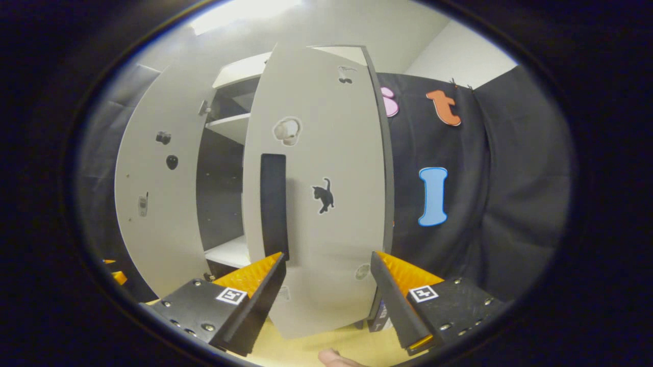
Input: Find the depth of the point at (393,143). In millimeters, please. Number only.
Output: 697
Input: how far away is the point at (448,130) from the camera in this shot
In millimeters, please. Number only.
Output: 638
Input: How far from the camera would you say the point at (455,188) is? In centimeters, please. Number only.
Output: 63.1
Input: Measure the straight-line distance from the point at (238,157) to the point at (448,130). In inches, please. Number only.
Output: 40.7
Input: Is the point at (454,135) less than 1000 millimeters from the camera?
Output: yes
